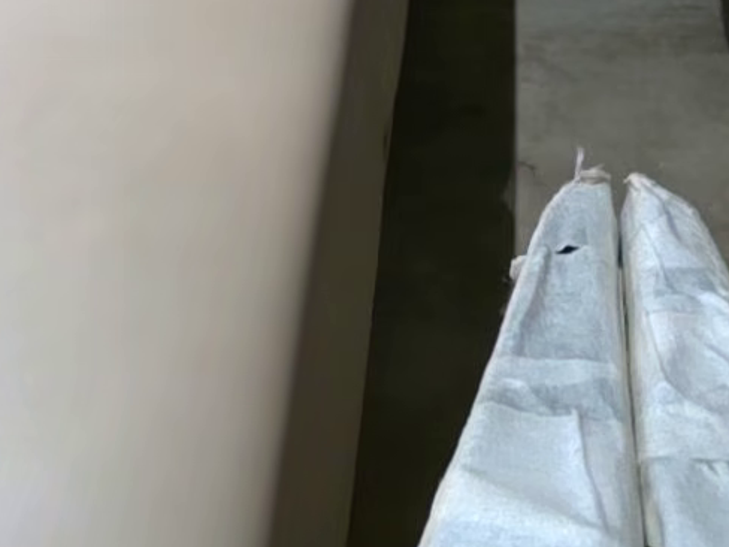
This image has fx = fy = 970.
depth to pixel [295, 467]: 38.0 centimeters
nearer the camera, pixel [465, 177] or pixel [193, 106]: pixel [193, 106]
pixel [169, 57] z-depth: 50.6 centimeters
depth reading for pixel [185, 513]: 33.6 centimeters
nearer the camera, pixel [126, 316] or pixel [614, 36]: pixel [126, 316]
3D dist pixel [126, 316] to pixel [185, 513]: 9.0 centimeters
